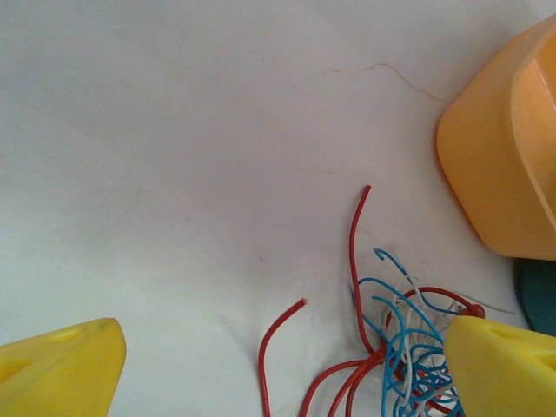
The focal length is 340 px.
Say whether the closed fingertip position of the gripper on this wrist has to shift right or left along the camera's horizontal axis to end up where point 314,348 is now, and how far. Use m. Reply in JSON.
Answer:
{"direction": "right", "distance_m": 0.019}

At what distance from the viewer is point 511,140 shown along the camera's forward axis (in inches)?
8.25

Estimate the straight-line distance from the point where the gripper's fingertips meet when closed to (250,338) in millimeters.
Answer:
90

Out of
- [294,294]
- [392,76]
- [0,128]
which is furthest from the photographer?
[392,76]

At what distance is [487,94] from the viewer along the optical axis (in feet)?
0.759

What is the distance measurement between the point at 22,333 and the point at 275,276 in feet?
0.371

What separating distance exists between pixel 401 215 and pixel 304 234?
0.281 ft

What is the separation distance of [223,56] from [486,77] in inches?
8.08

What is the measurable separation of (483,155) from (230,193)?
0.176 m

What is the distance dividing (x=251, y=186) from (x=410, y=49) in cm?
18.6

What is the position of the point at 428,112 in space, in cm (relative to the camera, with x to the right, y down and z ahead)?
(12.0, -7.6, 27.2)

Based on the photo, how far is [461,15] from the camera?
31.4 centimetres

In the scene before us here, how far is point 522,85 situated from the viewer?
0.350 meters

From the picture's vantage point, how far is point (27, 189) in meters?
0.135

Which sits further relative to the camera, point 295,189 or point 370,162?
point 370,162

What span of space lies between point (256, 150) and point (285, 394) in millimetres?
133

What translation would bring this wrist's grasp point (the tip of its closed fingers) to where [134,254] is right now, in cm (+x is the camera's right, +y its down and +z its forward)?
(-6.6, -1.4, 5.9)

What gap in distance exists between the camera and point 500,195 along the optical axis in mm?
238

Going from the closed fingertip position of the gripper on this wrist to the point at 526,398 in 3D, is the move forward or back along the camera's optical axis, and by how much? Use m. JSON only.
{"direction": "back", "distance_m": 0.029}

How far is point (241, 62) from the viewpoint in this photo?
19.1 cm

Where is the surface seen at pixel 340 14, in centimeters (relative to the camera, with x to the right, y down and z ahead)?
(4.3, -13.4, 23.5)

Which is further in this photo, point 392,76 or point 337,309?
point 392,76

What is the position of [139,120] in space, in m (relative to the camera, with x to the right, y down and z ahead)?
(-0.065, -0.041, 0.160)

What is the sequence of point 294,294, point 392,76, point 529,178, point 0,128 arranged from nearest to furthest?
1. point 0,128
2. point 294,294
3. point 529,178
4. point 392,76

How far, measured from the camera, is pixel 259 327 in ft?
0.587

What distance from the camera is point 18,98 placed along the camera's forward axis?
137 millimetres

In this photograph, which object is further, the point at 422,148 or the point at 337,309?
the point at 422,148
